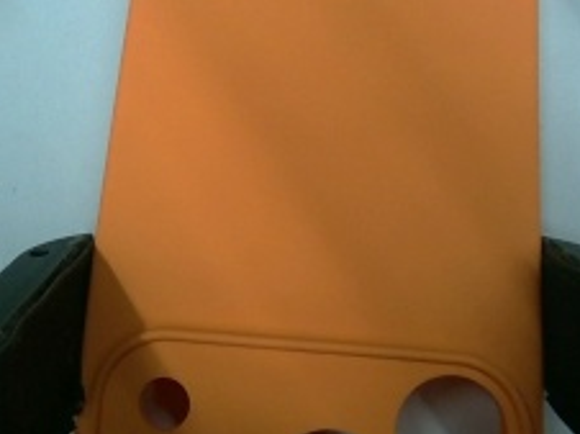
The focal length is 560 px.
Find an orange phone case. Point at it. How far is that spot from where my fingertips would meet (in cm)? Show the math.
Where the fingertips would meet: at (297, 255), depth ~ 11.2 cm
Orange phone case: at (311, 345), depth ~ 7.9 cm
Forward = object depth - fingertip depth = 7.9 - 11.2 = -3.3 cm
Right of the fingertips ~ 0.0 cm
Down from the fingertips ~ 1.1 cm
Straight-line distance = sqrt(forward**2 + right**2 + down**2) = sqrt((-3.3)**2 + 0.0**2 + 1.1**2) = 3.5 cm
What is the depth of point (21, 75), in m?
0.114
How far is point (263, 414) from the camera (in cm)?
7.7
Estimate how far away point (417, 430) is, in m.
0.084
